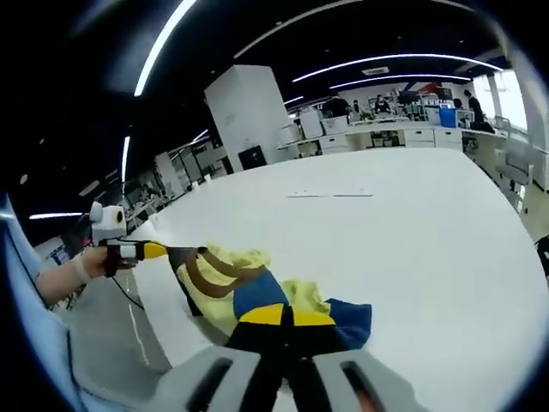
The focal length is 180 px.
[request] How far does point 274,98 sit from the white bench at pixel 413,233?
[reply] 3.47 meters
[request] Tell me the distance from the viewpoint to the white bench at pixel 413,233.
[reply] 0.28 meters
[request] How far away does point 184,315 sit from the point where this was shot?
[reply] 0.27 meters
